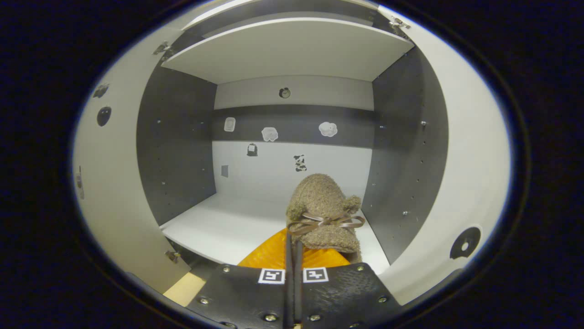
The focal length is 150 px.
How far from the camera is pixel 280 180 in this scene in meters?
0.43

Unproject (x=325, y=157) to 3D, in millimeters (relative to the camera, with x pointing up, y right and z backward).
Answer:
(31, 90, -396)

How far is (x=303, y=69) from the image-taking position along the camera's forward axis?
31.0cm

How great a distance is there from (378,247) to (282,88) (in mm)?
512

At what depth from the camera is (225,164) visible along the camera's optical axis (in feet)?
1.45

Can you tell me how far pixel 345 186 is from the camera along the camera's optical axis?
1.334 feet

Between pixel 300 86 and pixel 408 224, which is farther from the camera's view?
pixel 300 86

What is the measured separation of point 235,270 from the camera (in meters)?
0.06

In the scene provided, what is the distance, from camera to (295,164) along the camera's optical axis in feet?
1.35

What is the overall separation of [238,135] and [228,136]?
3.8 cm

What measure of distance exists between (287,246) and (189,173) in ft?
1.23

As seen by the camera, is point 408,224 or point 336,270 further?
point 408,224

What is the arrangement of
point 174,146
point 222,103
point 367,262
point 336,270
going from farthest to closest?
point 222,103 → point 174,146 → point 367,262 → point 336,270

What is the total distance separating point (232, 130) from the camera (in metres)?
0.41

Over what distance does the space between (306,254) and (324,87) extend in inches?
16.56

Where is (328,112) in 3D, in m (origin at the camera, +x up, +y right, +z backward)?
(0.169, 0.099, -0.364)

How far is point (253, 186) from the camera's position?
44.7cm

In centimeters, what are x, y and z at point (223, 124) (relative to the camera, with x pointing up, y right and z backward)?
(15.3, -21.7, -40.9)

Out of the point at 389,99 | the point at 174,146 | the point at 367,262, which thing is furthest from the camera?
the point at 174,146

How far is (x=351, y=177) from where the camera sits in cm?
39.8

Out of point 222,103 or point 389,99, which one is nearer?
point 389,99

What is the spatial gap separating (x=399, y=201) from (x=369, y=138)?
0.750ft

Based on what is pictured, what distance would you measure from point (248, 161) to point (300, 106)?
9.32 inches
